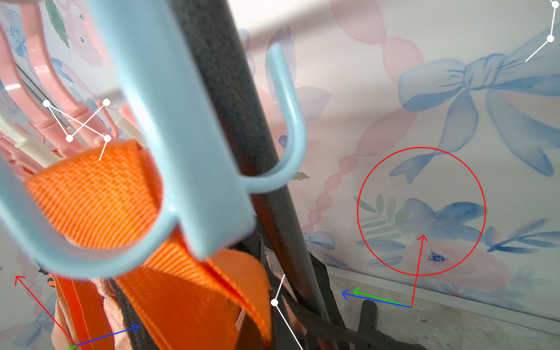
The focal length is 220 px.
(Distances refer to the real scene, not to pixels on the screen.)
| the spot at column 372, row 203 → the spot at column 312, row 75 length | 22.7 cm |
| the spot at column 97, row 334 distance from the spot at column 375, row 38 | 42.6 cm |
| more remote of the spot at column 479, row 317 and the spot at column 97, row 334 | the spot at column 479, row 317 |
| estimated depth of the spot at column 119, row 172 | 6.3 cm |
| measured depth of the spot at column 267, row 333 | 6.7 cm |
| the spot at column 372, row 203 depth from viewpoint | 38.5 cm |
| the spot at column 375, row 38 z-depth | 24.0 cm |
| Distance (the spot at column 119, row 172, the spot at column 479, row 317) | 56.5 cm |
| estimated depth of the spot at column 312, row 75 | 29.0 cm |
